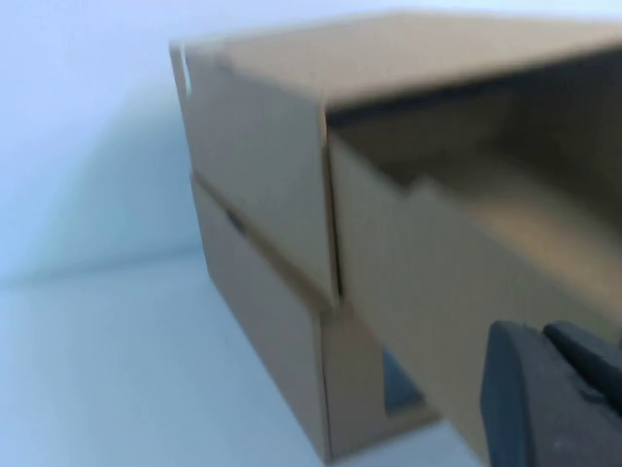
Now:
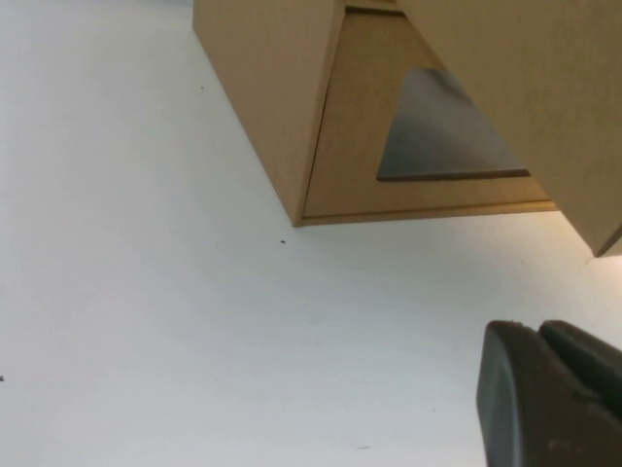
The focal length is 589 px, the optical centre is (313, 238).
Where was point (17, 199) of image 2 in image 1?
out of view
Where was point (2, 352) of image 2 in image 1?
out of view
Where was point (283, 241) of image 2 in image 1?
out of view
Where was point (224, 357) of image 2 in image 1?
out of view
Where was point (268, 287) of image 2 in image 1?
out of view
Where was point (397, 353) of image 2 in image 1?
out of view
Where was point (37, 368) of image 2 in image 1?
out of view
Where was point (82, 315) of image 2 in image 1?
out of view
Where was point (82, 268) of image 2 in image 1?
out of view
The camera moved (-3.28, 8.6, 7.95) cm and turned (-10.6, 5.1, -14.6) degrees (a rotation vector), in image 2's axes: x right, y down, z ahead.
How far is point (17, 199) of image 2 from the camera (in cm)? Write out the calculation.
Match in image 1: out of view, so can't triangulate
Estimated depth: about 31.6 cm
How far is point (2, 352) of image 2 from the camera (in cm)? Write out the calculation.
Match in image 1: out of view, so can't triangulate
Estimated depth: about 24.1 cm
